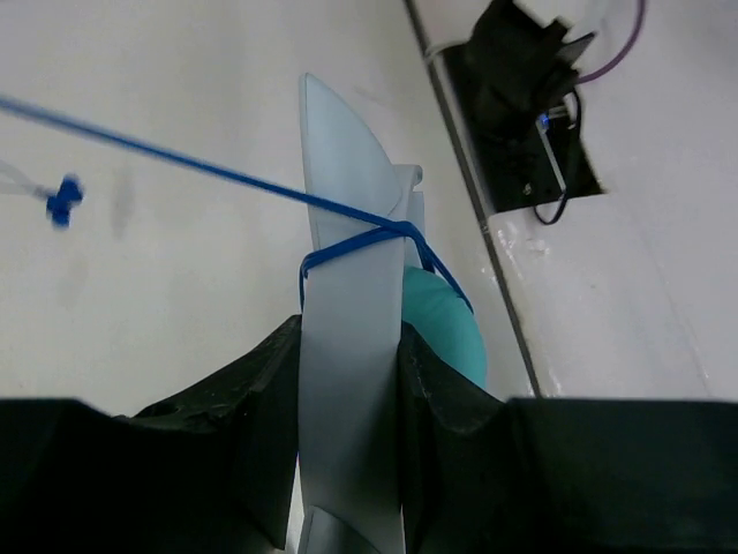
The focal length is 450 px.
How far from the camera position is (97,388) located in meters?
0.40

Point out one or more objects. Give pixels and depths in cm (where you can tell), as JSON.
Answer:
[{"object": "teal ear cup", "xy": [447, 329], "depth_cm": 16.4}, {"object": "blue plug", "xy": [60, 199], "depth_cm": 44.3}, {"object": "thin blue cable", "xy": [363, 240]}]

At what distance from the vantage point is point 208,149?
1.522 feet

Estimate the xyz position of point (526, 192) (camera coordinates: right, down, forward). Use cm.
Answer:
(15.4, -8.7, 44.3)

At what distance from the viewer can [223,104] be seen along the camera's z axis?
47.9 centimetres

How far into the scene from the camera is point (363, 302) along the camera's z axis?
130 millimetres

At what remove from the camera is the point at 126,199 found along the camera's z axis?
17.61 inches

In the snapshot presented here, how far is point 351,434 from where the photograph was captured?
12.1 centimetres

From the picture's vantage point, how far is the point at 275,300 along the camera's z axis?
422mm

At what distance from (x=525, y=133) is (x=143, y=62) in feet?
1.36

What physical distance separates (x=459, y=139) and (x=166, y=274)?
12.62 inches

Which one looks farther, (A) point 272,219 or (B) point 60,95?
(B) point 60,95

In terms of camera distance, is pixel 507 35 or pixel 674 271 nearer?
pixel 507 35

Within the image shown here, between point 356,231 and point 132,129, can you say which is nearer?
point 356,231

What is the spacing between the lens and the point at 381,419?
0.12 meters

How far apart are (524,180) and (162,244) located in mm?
359

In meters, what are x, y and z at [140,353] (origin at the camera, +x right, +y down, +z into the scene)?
(-0.207, 0.065, 0.406)

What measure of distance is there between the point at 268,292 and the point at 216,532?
0.36 m
